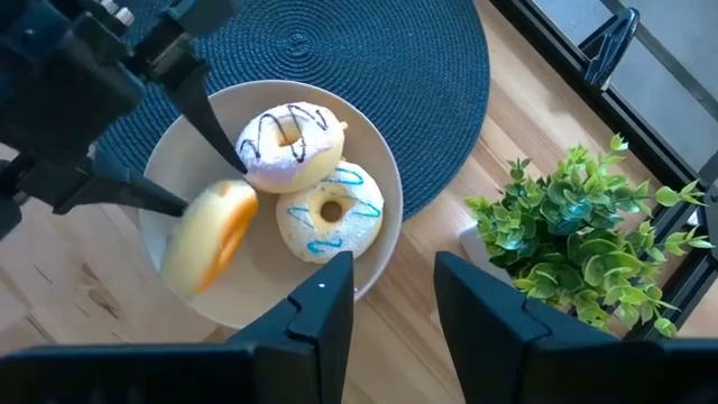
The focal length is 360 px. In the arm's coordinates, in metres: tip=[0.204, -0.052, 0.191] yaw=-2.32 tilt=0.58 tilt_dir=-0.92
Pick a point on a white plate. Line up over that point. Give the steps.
White plate: pixel (376, 253)
Going straight down, the gripper lands at: (349, 276)
Offset right in the picture ≈ 0.019 m
Offset up in the picture ≈ 0.018 m
Picture right, in the arm's axes = (cos(yaw), sin(yaw)) = (cos(-2.32), sin(-2.32)) = (-0.681, -0.732)
Picture up, in the arm's axes = (-sin(yaw), cos(yaw)) = (0.732, -0.681)
Move = offset right × picture right + offset up × picture up = 0.019 × (-0.681, -0.732) + 0.018 × (0.732, -0.681) = (0.000, -0.026) m
Goal = tip + move = (0.204, -0.052) + (0.000, -0.026) = (0.204, -0.078) m
Length of the move = √(0.000² + (-0.026)²) = 0.026 m
Lined up before moving (within 0.02 m)? 0.026 ≥ 0.02, so no
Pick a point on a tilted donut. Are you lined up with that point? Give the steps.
Tilted donut: pixel (208, 235)
Going straight down, the gripper lands at: (349, 276)
Offset right in the picture ≈ -0.093 m
Offset up in the picture ≈ 0.022 m
Picture right, in the arm's axes = (cos(yaw), sin(yaw)) = (cos(-2.32), sin(-2.32)) = (-0.681, -0.732)
Picture up, in the arm's axes = (-sin(yaw), cos(yaw)) = (0.732, -0.681)
Move = offset right × picture right + offset up × picture up = -0.093 × (-0.681, -0.732) + 0.022 × (0.732, -0.681) = (0.079, 0.053) m
Goal = tip + move = (0.204, -0.052) + (0.079, 0.053) = (0.283, 0.001) m
Length of the move = √(0.079² + 0.053²) = 0.095 m
Lined up (within 0.02 m)? 0.095 ≥ 0.02, so no
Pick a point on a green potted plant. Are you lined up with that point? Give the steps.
Green potted plant: pixel (572, 235)
Going straight down, the gripper lands at: (349, 276)
Offset right in the picture ≈ 0.120 m
Offset up in the picture ≈ 0.022 m
Picture right, in the arm's axes = (cos(yaw), sin(yaw)) = (cos(-2.32), sin(-2.32)) = (-0.681, -0.732)
Picture up, in the arm's axes = (-sin(yaw), cos(yaw)) = (0.732, -0.681)
Move = offset right × picture right + offset up × picture up = 0.120 × (-0.681, -0.732) + 0.022 × (0.732, -0.681) = (-0.066, -0.103) m
Goal = tip + move = (0.204, -0.052) + (-0.066, -0.103) = (0.138, -0.155) m
Length of the move = √((-0.066)² + (-0.103)²) = 0.122 m
Lined up (within 0.02 m)? 0.122 ≥ 0.02, so no
